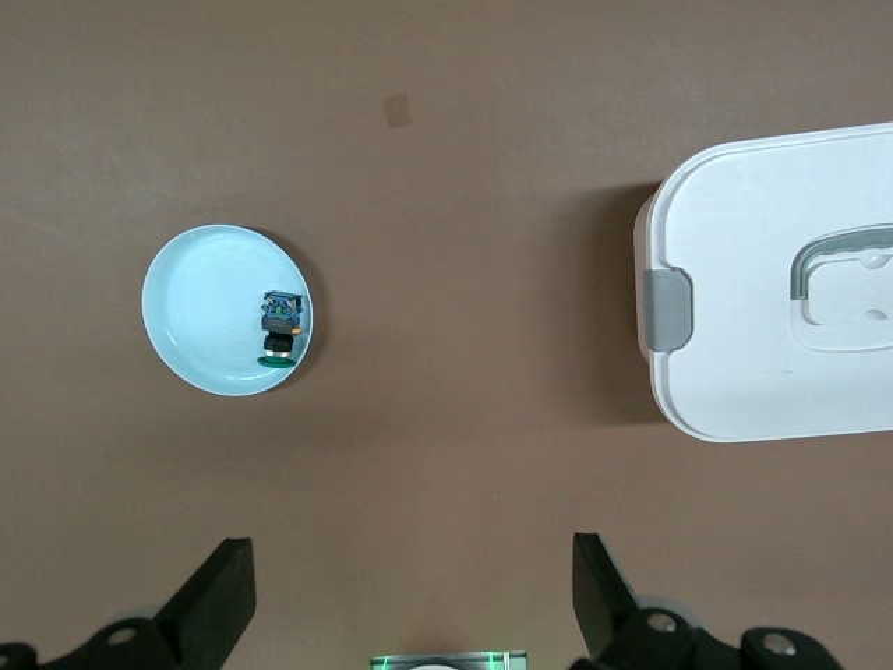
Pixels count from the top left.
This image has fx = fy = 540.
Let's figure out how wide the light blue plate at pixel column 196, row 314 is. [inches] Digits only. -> 7.4
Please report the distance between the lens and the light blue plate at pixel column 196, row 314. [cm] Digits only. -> 59.3
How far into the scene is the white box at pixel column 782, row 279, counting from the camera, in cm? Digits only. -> 40.9
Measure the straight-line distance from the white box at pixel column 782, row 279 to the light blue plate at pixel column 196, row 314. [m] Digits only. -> 0.564
